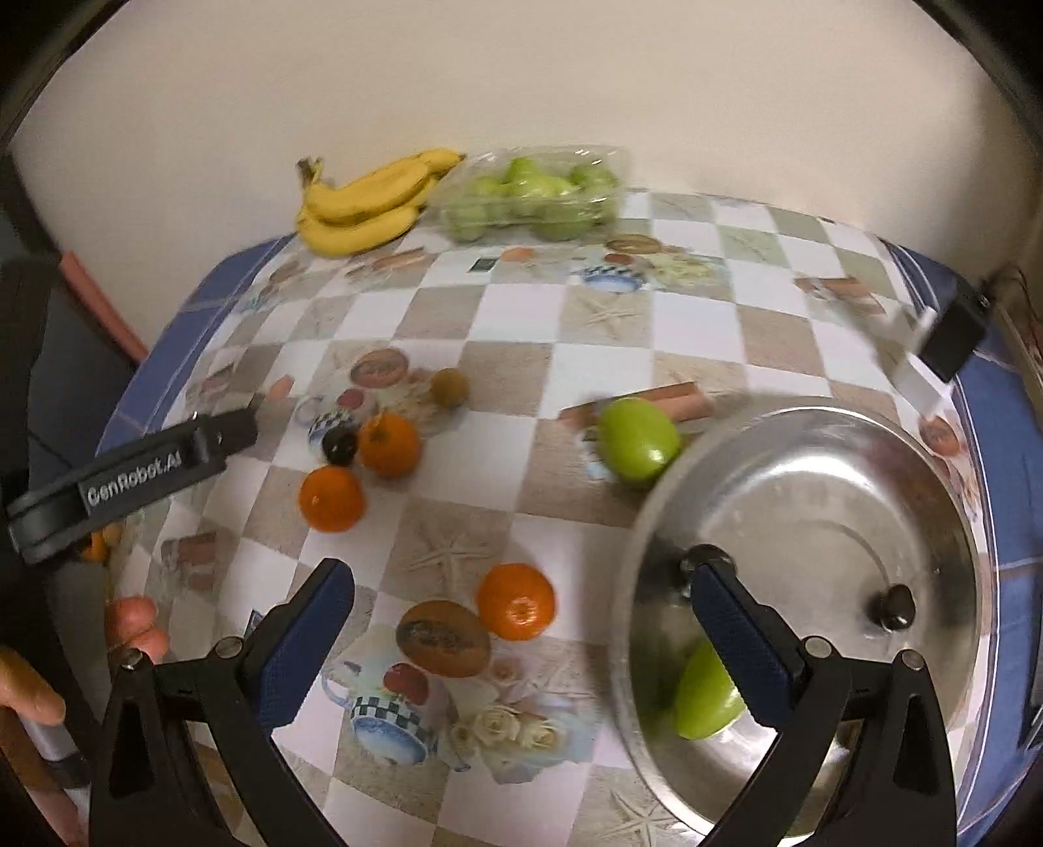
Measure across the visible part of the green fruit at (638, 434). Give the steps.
Physical size ≈ 4.0 cm
Edge pixels: (609, 467), (661, 410)
Size in the image = sqrt((661 - 609)^2 + (467 - 410)^2) = 77 px
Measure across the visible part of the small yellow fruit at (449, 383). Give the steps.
Physical size ≈ 2.6 cm
Edge pixels: (449, 368), (449, 408)
Size in the image = 408 - 368 = 40 px
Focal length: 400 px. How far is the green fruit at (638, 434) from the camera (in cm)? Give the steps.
Distance = focal length * physical size / size in the image = 400 * 4.0 / 77 = 20.8 cm
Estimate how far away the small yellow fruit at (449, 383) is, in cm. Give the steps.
Distance = focal length * physical size / size in the image = 400 * 2.6 / 40 = 26.0 cm
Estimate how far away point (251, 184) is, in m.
0.432
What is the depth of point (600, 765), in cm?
14.4
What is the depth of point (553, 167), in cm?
35.3
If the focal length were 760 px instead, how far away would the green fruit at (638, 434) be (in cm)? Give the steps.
Distance = focal length * physical size / size in the image = 760 * 4.0 / 77 = 39.5 cm
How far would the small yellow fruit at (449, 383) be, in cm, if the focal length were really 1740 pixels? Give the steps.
Distance = focal length * physical size / size in the image = 1740 * 2.6 / 40 = 113.1 cm
